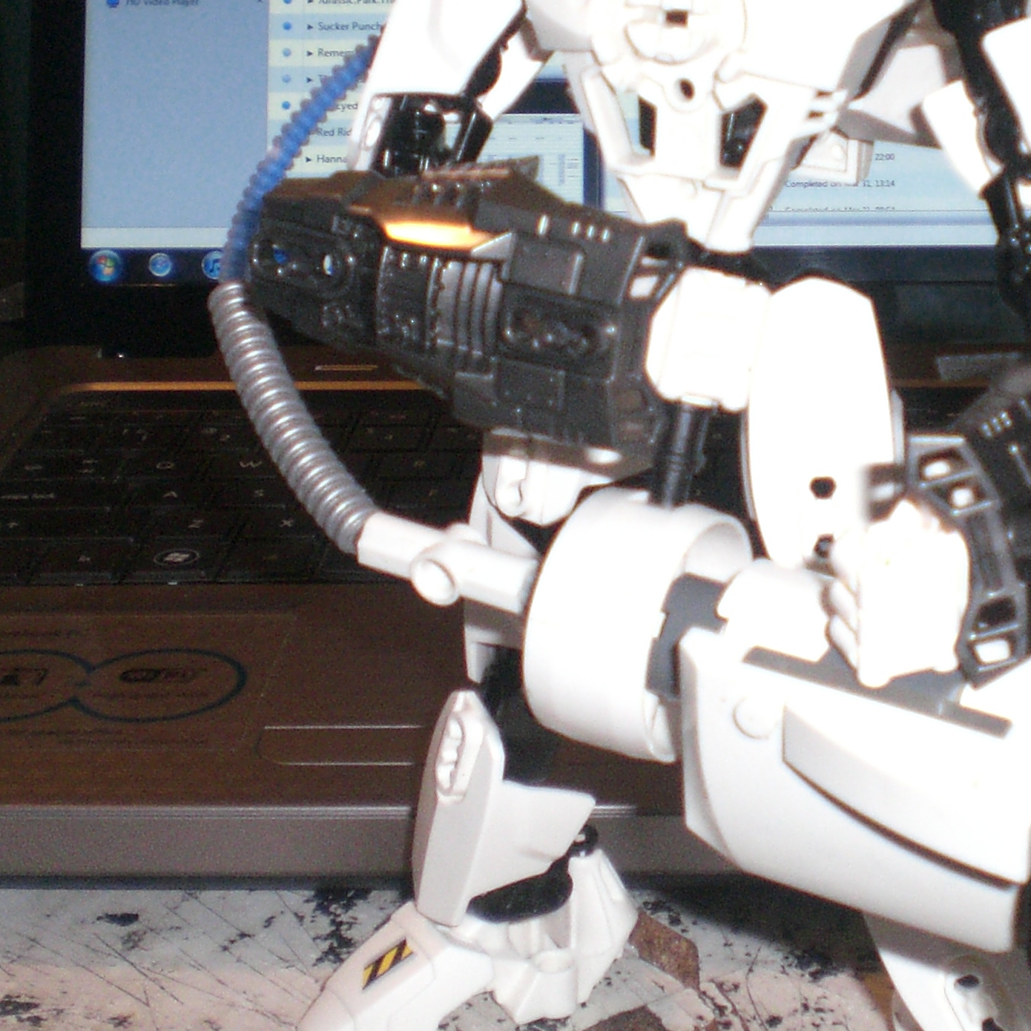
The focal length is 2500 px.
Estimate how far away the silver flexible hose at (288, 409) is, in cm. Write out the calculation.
Edges: (210, 293), (358, 541)
Real size ≈ 4.1 cm
Apparent size = √((358 - 210)² + (541 - 293)²) = 289 px
Distance from the camera = focal length × real size / apparent size = 2500 × 4.1 / 289 = 35.5 cm
